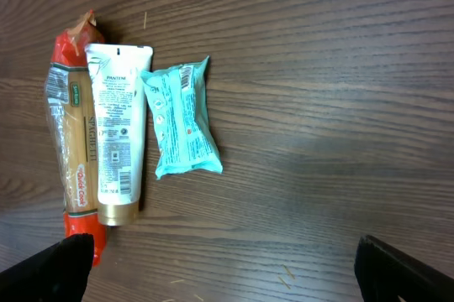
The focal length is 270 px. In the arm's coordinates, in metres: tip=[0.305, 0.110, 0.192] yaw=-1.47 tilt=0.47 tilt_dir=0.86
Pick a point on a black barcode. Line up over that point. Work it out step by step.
Black barcode: pixel (124, 174)
Where the gripper would land: (288, 166)
Offset right in the image ~ -0.182 m
Offset up in the image ~ -0.015 m
Image right, in the arm's axes = (cos(yaw), sin(yaw)) = (cos(-1.47), sin(-1.47)) = (0.101, -0.995)
Image up, in the arm's axes = (-sin(yaw), cos(yaw)) = (0.995, 0.101)
Move = offset right * image right + offset up * image up = -0.182 * (0.101, -0.995) + (-0.015) * (0.995, 0.101) = (-0.033, 0.180) m
New position = tip + move = (0.305, 0.110) + (-0.033, 0.180) = (0.272, 0.290) m
Length of the move = sqrt((-0.033)**2 + 0.180**2) = 0.183 m
Lined up to begin with (within 0.02 m)? 0.183 >= 0.02, so no
